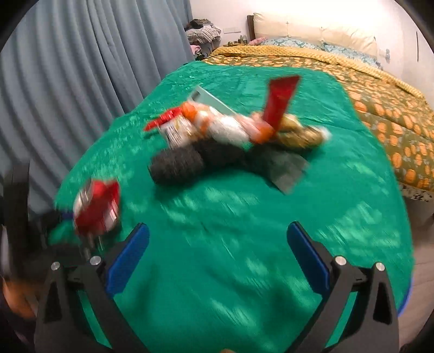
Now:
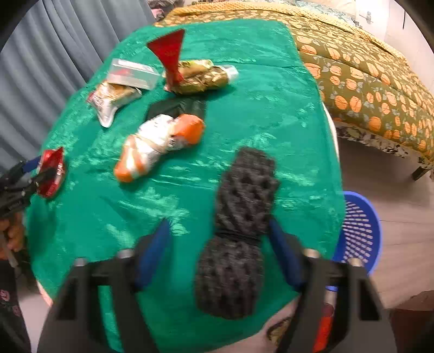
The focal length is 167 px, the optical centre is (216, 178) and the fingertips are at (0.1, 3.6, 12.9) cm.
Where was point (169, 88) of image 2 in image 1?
[262, 140]
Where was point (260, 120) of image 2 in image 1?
[357, 189]
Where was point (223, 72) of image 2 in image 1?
[318, 134]
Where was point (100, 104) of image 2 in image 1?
[175, 140]
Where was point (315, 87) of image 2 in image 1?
[383, 154]
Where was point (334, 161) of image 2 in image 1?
[407, 227]
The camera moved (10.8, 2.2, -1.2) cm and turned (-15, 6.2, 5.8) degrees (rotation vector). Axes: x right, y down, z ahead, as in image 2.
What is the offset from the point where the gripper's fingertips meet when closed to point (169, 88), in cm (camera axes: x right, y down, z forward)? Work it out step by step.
Same point in image 1: (262, 140)
Lens distortion: too large to triangulate
Estimated depth ≈ 22.8 cm
Right of the camera ≈ -7.4 cm
Down from the camera ≈ -14.2 cm
Offset = (right, down, depth) − fingertips = (-7.4, -14.2, 22.8) − (0.1, 3.6, 12.9) = (-7.5, -17.8, 9.9) cm
Between the fingers? no
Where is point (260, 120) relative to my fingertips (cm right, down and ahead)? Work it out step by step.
Same point in image 1: (357, 189)
Lens distortion: too large to triangulate
Estimated depth ≈ 18.0 cm
Right of the camera ≈ 5.1 cm
Down from the camera ≈ -6.7 cm
Offset = (right, down, depth) − fingertips = (5.1, -6.7, 18.0) − (0.1, 3.6, 12.9) = (5.0, -10.3, 5.1) cm
Between the fingers? no
